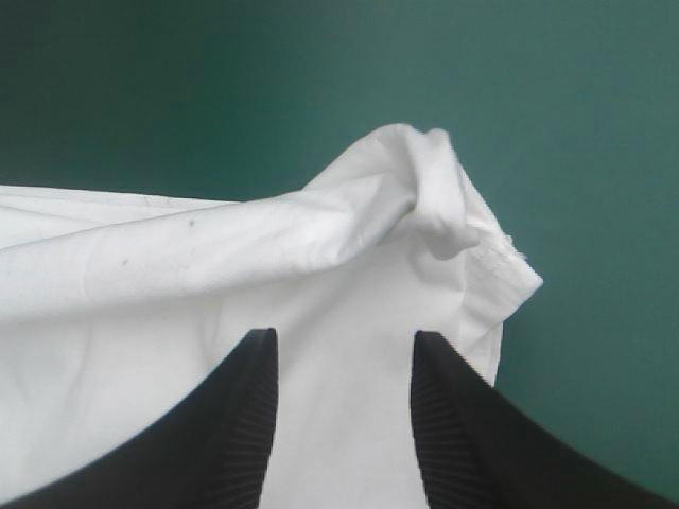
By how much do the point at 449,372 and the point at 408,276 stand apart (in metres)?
0.122

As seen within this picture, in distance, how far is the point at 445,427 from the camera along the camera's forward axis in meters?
0.090

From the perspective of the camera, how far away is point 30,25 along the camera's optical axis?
0.834 ft

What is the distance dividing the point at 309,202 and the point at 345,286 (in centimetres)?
3.8

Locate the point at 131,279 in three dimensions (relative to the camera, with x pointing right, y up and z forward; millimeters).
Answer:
(-86, -21, 220)

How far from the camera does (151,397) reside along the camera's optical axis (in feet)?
0.747

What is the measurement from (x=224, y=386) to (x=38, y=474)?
20.0 cm

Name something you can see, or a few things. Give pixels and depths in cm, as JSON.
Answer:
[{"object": "stitched hem", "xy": [499, 256], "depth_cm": 21.2}]

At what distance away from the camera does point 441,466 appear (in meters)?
0.093

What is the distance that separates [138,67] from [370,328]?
159mm

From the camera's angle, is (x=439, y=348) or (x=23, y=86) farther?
(x=23, y=86)

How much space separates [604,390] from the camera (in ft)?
0.675

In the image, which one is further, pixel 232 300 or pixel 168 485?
pixel 232 300

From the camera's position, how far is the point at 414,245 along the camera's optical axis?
21.7 cm

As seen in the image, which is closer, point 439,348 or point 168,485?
point 168,485

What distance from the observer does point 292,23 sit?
0.234 meters

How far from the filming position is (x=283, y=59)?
23.4 centimetres

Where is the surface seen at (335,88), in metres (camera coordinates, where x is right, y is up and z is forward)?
(-0.001, 0.062, 0.229)
